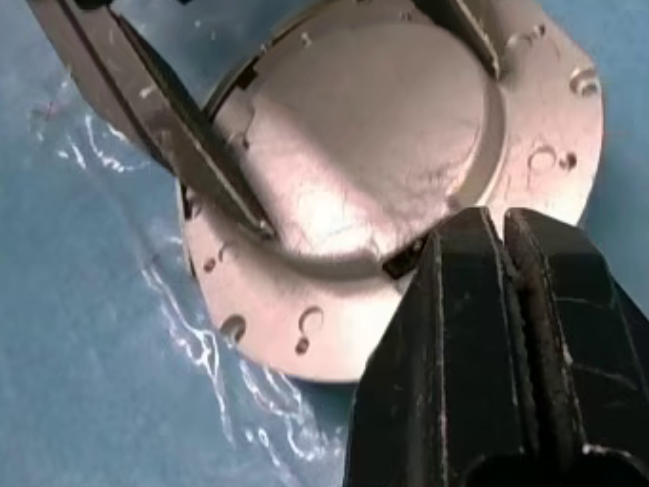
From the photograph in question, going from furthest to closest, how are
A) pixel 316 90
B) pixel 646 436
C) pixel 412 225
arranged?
1. pixel 316 90
2. pixel 412 225
3. pixel 646 436

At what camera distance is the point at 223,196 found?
151mm

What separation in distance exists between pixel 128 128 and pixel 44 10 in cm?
3.2

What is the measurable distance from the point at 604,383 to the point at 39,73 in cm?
25.5

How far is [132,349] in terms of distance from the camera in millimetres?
202

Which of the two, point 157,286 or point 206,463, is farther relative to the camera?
point 157,286

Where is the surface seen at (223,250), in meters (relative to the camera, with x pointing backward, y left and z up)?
(-0.165, 0.021, -0.001)

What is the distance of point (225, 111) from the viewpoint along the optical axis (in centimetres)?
17.1

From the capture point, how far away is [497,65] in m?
0.153

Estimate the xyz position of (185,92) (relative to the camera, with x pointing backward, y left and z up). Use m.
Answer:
(-0.161, 0.029, 0.032)

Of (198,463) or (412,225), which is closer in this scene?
(412,225)

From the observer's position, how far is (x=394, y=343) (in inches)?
2.92

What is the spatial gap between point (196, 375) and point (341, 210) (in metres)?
0.068

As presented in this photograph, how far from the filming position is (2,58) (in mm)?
285

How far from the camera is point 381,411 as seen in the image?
0.221ft

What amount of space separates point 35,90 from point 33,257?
0.233 feet

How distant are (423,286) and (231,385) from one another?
0.117 metres

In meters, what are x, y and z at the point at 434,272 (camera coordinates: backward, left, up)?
(-0.079, -0.012, -0.003)

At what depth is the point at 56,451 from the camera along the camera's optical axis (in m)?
0.195

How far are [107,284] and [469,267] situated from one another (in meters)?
0.156

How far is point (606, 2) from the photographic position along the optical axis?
206 mm

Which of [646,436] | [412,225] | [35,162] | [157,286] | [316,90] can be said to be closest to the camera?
[646,436]

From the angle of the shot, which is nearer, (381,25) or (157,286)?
(381,25)
